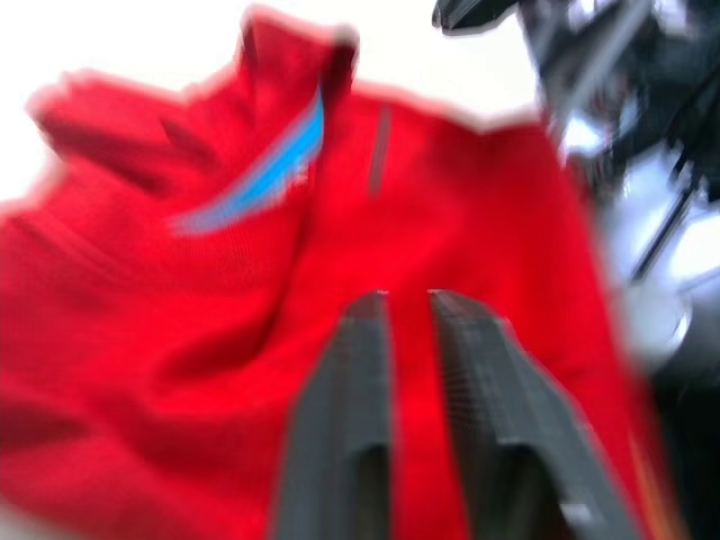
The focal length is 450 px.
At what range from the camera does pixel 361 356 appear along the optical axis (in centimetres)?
6.9

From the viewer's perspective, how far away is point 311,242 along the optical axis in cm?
18.6

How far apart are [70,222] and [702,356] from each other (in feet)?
1.283

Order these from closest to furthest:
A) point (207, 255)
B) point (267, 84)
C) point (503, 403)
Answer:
1. point (503, 403)
2. point (207, 255)
3. point (267, 84)

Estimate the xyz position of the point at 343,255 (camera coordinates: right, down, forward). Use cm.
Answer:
(-0.6, -0.6, 18.5)

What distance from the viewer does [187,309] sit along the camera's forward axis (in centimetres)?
14.2

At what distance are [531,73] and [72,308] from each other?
305mm

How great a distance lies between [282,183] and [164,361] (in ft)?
0.306

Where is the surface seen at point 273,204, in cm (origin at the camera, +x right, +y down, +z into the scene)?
(-3.5, -2.7, 18.3)

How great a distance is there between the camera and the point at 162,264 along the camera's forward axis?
0.152 meters

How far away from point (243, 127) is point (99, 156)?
0.060m

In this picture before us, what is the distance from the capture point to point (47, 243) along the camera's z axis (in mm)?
141

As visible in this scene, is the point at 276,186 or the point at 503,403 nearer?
the point at 503,403

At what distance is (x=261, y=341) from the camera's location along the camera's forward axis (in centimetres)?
14.6

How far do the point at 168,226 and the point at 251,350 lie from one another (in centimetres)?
6.0

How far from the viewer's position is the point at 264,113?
0.680 feet

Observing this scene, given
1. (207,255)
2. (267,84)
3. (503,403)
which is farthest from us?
(267,84)

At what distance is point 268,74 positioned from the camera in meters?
0.219

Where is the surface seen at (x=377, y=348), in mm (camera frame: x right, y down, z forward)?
(3, 12, 70)

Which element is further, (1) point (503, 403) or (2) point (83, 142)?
(2) point (83, 142)

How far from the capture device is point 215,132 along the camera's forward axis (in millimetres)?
195

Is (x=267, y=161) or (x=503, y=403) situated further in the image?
(x=267, y=161)
